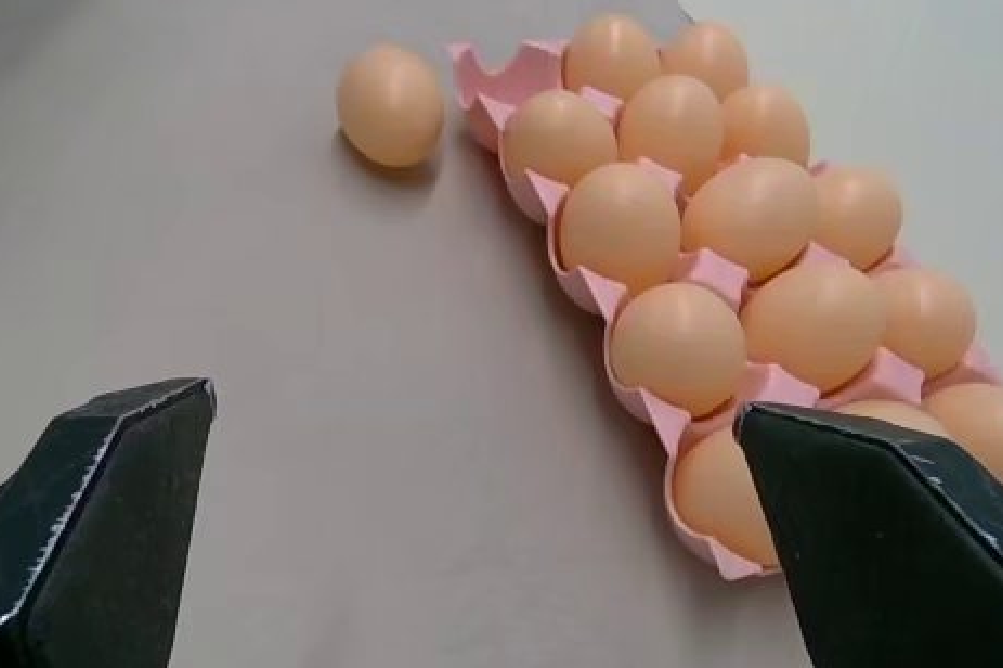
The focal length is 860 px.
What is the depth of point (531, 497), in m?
0.246
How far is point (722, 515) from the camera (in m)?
0.225
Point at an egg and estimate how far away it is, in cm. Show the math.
Pixel: (679, 337)
Edges: (619, 317), (742, 371)
Size in the image = √((742 − 619)² + (371 − 317)²) = 134 px
True size ≈ 3.8 cm
Distance = focal length × true size / size in the image = 860 × 3.8 / 134 = 24.4 cm
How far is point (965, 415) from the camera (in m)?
0.256
